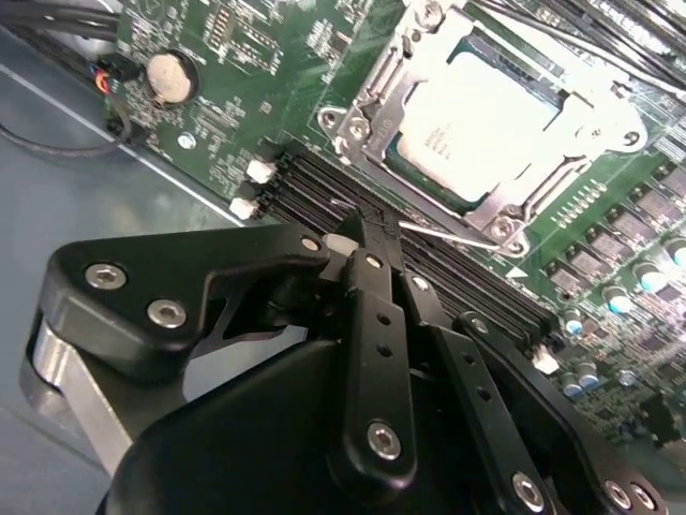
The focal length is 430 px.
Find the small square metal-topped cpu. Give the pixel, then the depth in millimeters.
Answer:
[488,129], 151 millimeters

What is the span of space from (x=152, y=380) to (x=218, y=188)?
148 millimetres

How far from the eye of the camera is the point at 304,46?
0.161m

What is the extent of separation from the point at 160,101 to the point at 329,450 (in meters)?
0.170

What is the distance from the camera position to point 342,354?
0.268 ft

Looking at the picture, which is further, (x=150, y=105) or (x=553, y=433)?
(x=150, y=105)

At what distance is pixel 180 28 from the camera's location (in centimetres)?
17.0

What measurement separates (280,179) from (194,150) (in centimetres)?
4.8

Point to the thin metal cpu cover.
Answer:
(600, 122)

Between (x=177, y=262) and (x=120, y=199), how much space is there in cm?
11.6

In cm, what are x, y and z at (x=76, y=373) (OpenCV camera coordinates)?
(-4.2, 1.9, 6.8)

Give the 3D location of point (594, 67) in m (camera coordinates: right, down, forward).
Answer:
(0.083, -0.062, 0.138)

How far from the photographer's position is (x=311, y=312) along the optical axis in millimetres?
113

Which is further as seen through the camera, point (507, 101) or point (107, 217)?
point (107, 217)

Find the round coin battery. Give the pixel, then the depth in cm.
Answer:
(173, 75), 17.5 cm

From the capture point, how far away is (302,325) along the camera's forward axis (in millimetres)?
113

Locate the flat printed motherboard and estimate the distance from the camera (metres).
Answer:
(269, 64), 0.168 metres

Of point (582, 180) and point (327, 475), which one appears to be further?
point (582, 180)

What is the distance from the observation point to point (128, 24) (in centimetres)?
17.6

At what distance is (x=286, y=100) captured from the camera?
6.83 inches

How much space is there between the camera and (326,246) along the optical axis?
0.380ft
